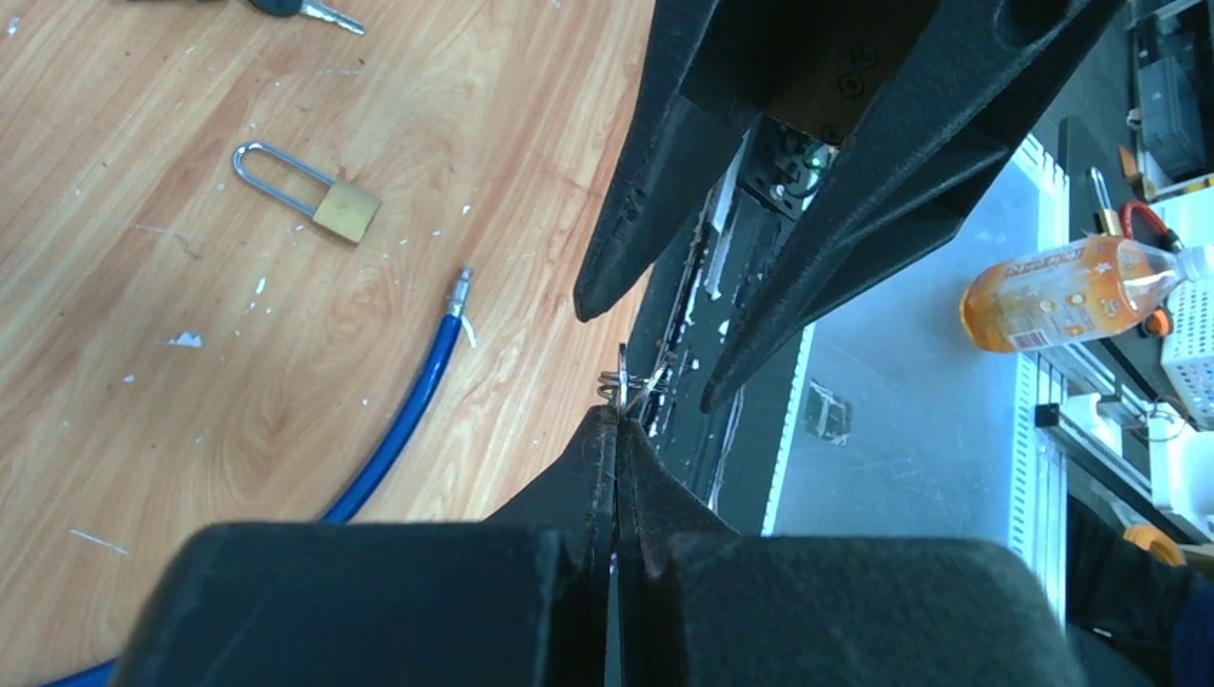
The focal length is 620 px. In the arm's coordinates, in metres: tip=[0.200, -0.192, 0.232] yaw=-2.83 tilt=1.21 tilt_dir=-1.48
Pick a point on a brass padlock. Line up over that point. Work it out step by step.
Brass padlock: pixel (344, 211)
Spot straight below the gripper: (407, 476)
Gap right in the picture ~ -0.052 m
Gap up in the picture ~ 0.138 m
Picture right, in the arm's axes = (cos(yaw), sin(yaw)) = (cos(-2.83), sin(-2.83)) = (-0.952, -0.307)
Picture up, in the arm's axes = (-sin(yaw), cos(yaw)) = (0.307, -0.952)
Move = gap right * picture right + gap up * picture up = -0.052 * (-0.952, -0.307) + 0.138 * (0.307, -0.952) = (0.092, -0.115) m
Target = tip + move = (0.200, -0.192) + (0.092, -0.115) = (0.292, -0.307) m
Distance to move = sqrt(0.092**2 + (-0.115)**2) = 0.147 m
Lined up to begin with (within 0.02 m)? 0.147 >= 0.02, so no
